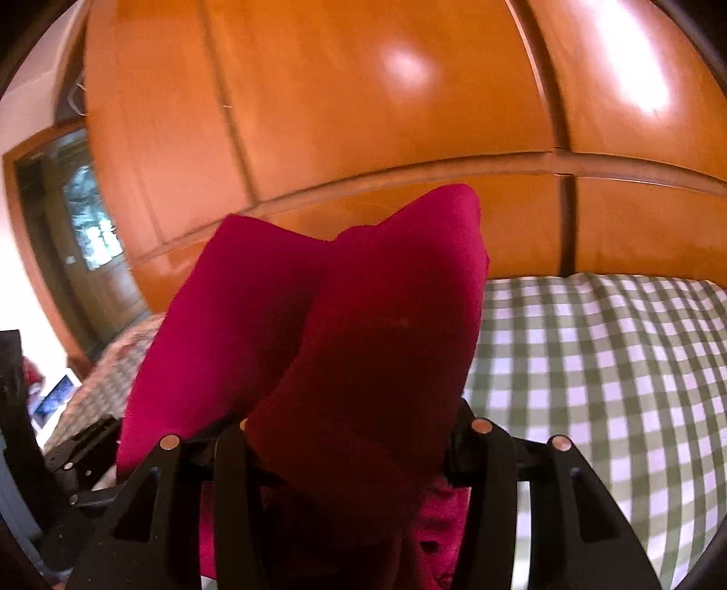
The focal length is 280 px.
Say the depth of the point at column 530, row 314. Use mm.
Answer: 214 millimetres
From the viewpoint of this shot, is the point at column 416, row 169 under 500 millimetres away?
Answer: yep
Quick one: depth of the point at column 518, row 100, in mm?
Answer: 182 millimetres
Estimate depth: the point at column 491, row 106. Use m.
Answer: 0.198 metres
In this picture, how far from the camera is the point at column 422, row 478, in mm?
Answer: 68 millimetres
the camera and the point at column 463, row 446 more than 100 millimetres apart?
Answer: nope
